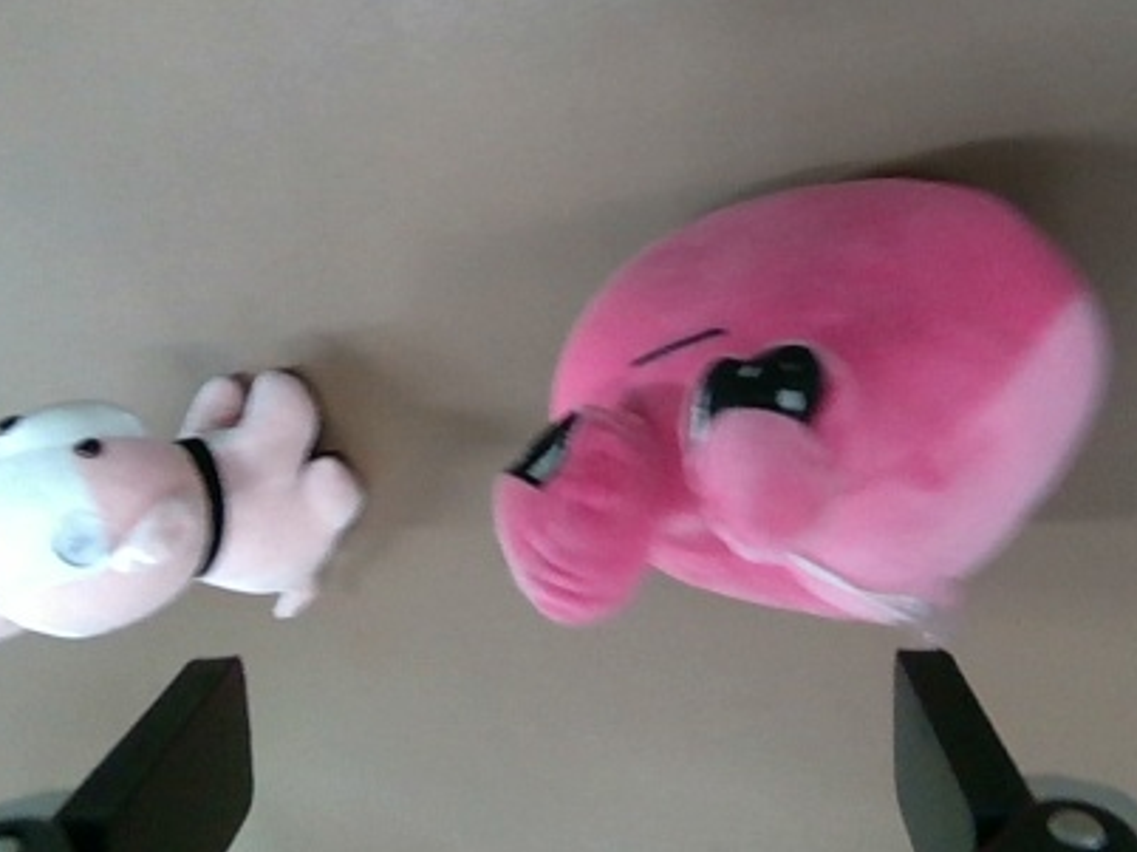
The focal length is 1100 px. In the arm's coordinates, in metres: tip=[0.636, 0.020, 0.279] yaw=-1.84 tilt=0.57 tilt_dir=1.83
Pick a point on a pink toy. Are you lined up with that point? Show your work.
Pink toy: pixel (824, 397)
Where the gripper would land: (920, 252)
Offset right in the image ~ -0.002 m
Offset up in the image ~ -0.012 m
Image right, in the arm's axes = (cos(yaw), sin(yaw)) = (cos(-1.84), sin(-1.84)) = (-0.266, -0.964)
Image up, in the arm's axes = (-sin(yaw), cos(yaw)) = (0.964, -0.266)
Move = offset right * image right + offset up * image up = -0.002 * (-0.266, -0.964) + (-0.012) * (0.964, -0.266) = (-0.011, 0.005) m
Goal = tip + move = (0.636, 0.020) + (-0.011, 0.005) = (0.625, 0.025) m
Length of the move = sqrt((-0.011)**2 + 0.005**2) = 0.012 m
Lined up (within 0.02 m)? 0.012 < 0.02, so yes
